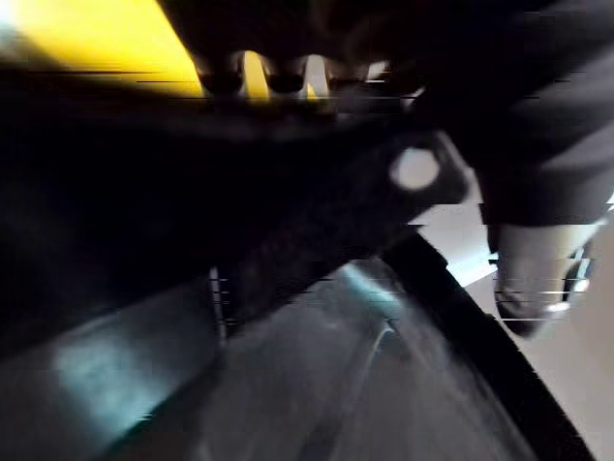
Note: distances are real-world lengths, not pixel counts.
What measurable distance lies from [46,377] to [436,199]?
0.12m

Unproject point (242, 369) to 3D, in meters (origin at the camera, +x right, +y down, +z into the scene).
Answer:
(-0.013, 0.027, 0.058)

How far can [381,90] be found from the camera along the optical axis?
0.08 m

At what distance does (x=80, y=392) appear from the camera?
79 mm

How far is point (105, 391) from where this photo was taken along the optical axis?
80 mm

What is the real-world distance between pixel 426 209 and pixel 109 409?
10.2 centimetres

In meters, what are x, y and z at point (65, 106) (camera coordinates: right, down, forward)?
(-0.063, -0.032, 0.082)

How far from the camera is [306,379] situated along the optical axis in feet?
0.18

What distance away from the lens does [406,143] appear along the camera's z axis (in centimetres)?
8.3

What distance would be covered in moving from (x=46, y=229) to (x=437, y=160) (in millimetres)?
106

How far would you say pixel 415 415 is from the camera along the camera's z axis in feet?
0.18

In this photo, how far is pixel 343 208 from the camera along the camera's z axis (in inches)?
3.56

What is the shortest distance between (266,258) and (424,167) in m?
0.05

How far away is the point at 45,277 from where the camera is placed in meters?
0.08

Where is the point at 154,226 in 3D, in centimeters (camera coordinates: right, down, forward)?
(-4.4, -0.1, 8.9)

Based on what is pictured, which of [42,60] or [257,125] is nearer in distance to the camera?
[42,60]

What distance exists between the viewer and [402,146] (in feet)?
0.27

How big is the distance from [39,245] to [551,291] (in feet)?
0.43

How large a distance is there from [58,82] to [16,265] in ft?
0.16
